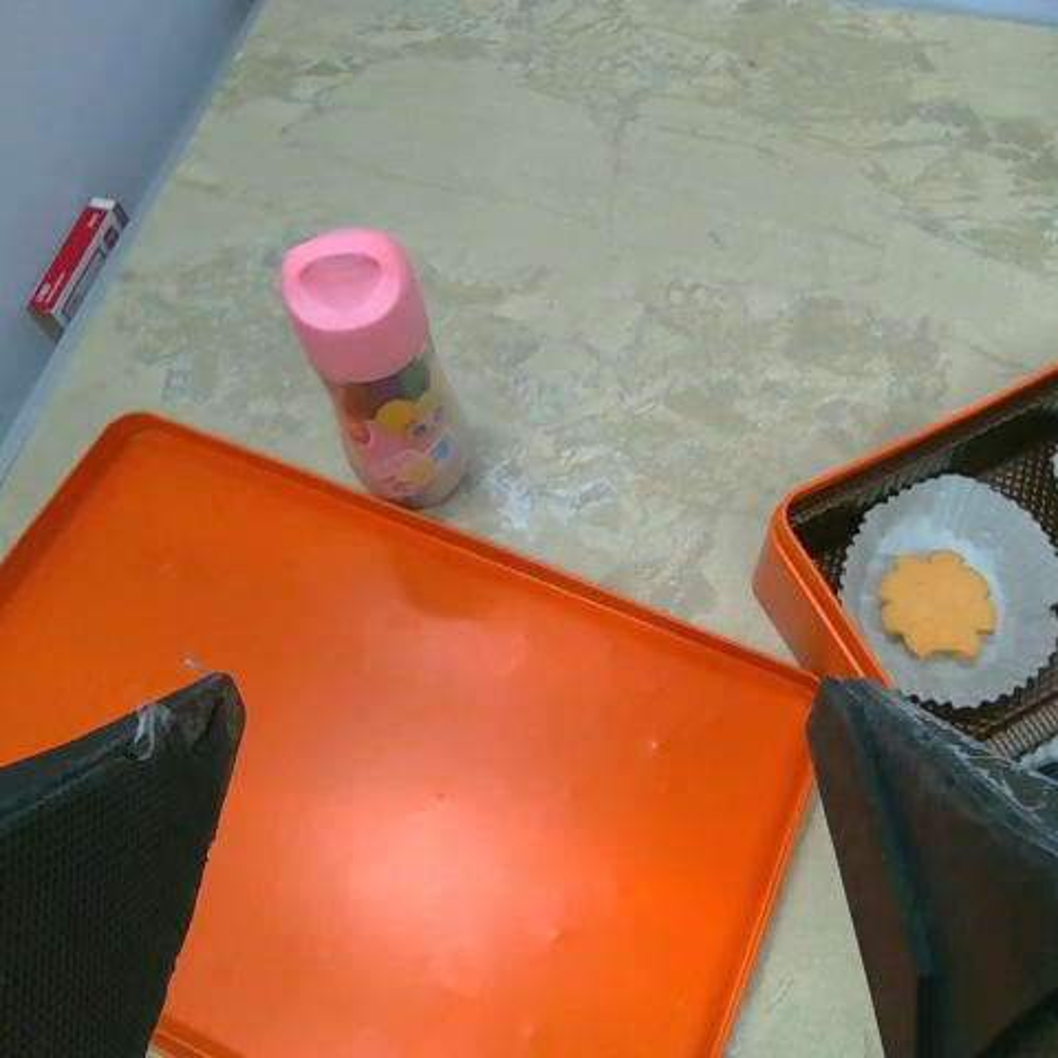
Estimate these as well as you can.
Could you tell me the width of the pink-capped bottle near x=351, y=285? [millimeters] No need to be exact.
Around 37 mm

What is the distance between the camera and the orange lid near x=514, y=805? [millimeters] No need to be exact.
Around 341 mm

Could you tell me whether the orange cookie near x=935, y=594 would fit into a gap 90 mm wide? Write 1 for yes and 0 for no.
1

